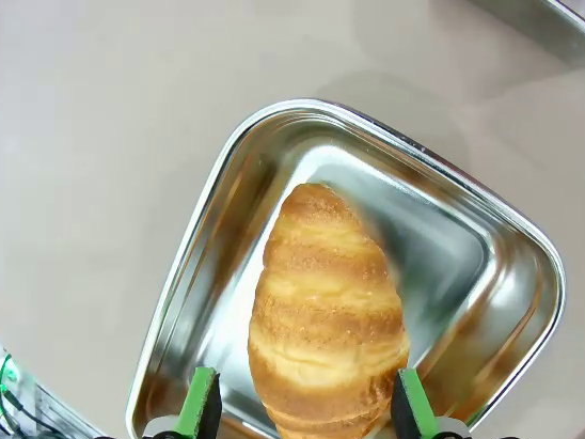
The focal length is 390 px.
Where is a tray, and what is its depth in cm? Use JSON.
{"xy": [477, 272], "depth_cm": 16.5}
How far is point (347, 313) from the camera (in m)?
0.142
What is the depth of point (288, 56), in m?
0.153
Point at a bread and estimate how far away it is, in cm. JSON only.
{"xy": [328, 342], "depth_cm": 14.1}
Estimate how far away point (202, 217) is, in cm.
12.6
